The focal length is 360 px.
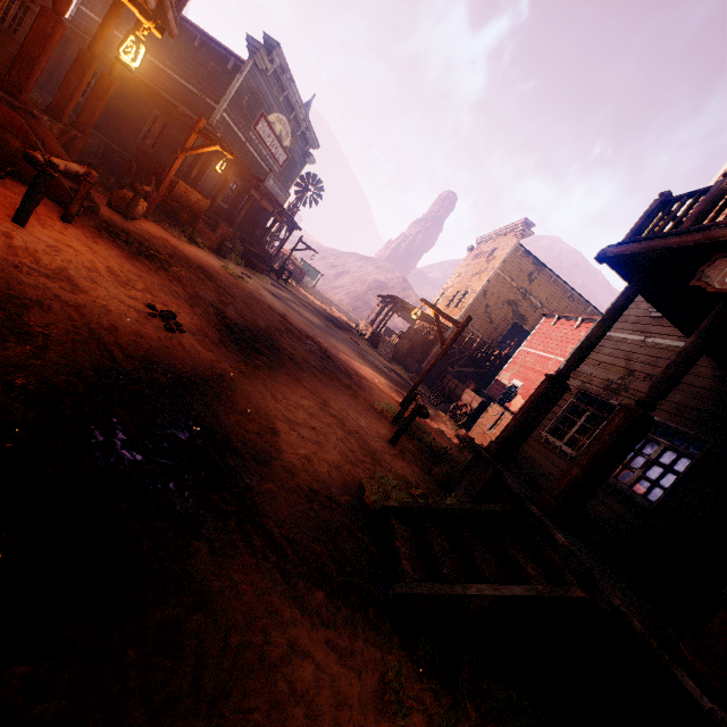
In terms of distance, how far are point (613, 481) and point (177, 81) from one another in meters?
21.8

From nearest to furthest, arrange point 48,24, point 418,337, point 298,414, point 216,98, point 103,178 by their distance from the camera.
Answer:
point 298,414 → point 48,24 → point 103,178 → point 216,98 → point 418,337

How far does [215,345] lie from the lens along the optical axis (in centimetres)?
528

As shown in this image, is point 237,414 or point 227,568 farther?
point 237,414

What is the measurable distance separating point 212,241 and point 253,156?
9.08 meters

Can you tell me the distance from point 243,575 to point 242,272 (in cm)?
1381

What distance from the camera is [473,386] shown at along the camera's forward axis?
16.4m

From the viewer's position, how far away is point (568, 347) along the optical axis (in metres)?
15.7

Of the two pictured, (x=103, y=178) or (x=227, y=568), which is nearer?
(x=227, y=568)

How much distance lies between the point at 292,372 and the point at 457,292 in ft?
79.3

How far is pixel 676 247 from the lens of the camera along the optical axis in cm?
455

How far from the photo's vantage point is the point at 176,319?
203 inches

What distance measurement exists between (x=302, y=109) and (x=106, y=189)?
46.1ft

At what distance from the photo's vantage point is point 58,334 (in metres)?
3.07

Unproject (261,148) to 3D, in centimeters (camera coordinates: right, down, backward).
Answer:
(-569, -1206, -2036)

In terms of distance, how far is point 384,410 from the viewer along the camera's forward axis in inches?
336

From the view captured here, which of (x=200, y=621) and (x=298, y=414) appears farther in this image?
(x=298, y=414)

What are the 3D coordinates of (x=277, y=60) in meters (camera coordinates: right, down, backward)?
(-3.99, -14.09, -16.92)

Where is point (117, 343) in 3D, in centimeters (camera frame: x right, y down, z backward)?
(-242, -20, -357)

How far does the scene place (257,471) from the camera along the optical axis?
319cm

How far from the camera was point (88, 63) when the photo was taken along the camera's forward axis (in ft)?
27.2

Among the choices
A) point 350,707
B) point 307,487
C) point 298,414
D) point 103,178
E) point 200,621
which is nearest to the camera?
point 200,621

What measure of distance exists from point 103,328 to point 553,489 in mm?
5404
